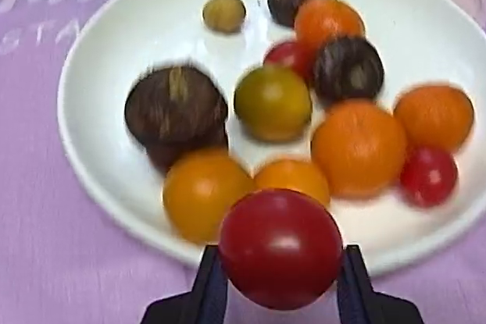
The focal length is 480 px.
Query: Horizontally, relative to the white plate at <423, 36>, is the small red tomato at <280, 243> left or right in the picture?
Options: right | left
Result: left
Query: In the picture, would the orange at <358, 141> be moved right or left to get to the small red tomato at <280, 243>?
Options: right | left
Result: left
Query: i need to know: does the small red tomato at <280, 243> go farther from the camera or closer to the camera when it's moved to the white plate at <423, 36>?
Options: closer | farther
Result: farther
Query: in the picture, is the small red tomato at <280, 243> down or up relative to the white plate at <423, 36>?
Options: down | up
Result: down
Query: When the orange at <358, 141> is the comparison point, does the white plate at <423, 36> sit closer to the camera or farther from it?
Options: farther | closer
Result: farther
